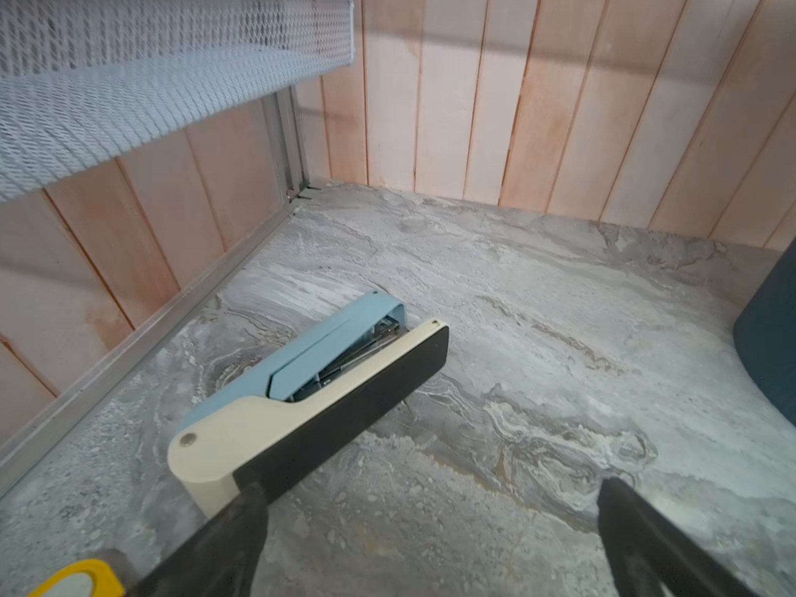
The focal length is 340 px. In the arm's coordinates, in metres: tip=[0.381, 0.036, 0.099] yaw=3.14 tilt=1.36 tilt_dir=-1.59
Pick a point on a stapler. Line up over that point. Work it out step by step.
Stapler: at (279, 420)
Where the gripper would land: (416, 593)
Error right in the image ≈ -0.067 m
Error up in the image ≈ 0.051 m
Image right, in the arm's axes = (cos(yaw), sin(yaw)) = (cos(3.14), sin(3.14)) = (-1.000, 0.002)
Image up, in the arm's axes = (-sin(yaw), cos(yaw)) = (-0.002, -1.000)
Move = error right * image right + error up * image up = -0.067 * (-1.000, 0.002) + 0.051 * (-0.002, -1.000) = (0.067, -0.051) m
Target = tip + move = (0.381, 0.036) + (0.067, -0.051) = (0.448, -0.015) m
Distance to move = sqrt(0.067^2 + (-0.051)^2) = 0.084 m
Lined up before moving (within 0.02 m)? 0.084 >= 0.02, so no
